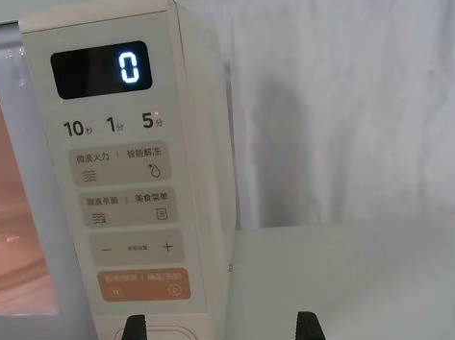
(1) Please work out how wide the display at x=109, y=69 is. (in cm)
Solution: Something like 2.3 cm.
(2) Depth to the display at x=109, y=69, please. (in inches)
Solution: 7.7 in or so.
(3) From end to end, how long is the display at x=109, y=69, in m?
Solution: Around 0.051 m long.
